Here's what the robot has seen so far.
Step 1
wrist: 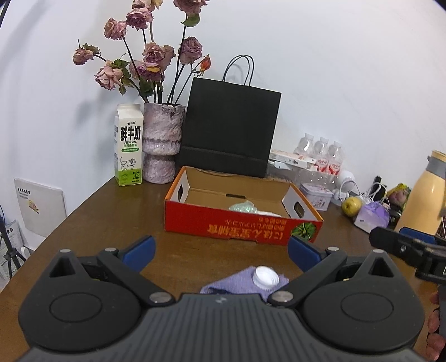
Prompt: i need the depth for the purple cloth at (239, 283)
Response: 0.278 metres

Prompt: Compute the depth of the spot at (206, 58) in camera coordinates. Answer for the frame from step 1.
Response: 0.403 metres

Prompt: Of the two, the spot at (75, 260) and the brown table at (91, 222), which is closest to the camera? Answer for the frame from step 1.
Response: the spot at (75, 260)

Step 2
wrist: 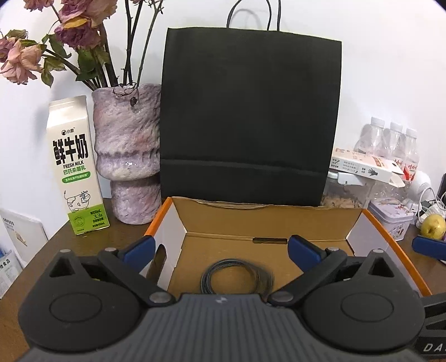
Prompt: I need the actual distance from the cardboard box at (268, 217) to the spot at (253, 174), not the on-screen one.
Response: 0.072 metres

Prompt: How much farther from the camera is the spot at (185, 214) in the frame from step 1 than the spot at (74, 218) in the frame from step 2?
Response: 0.094 metres

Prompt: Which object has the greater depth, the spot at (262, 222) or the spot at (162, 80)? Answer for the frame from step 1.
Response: the spot at (162, 80)

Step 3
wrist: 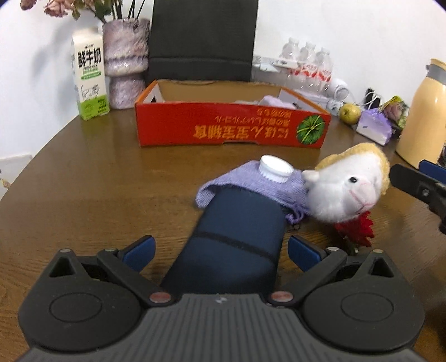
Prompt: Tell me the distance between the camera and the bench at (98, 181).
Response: 0.233 metres

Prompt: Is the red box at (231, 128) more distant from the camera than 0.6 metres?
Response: no

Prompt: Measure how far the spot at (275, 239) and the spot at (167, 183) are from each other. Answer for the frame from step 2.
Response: 0.197 metres

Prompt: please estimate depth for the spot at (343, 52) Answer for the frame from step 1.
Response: 0.555 metres

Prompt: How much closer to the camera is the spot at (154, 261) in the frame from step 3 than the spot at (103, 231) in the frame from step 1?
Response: 0.204 metres

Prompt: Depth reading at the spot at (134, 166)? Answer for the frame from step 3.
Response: 0.264 metres

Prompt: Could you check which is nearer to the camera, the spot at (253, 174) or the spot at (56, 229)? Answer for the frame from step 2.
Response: the spot at (253, 174)

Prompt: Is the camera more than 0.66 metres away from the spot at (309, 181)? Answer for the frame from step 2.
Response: no

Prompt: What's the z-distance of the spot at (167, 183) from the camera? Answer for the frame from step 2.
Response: 0.311 metres

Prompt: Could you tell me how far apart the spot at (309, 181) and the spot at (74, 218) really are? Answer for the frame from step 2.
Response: 0.393 metres

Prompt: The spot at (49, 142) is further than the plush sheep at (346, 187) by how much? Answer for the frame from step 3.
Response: 0.179 metres

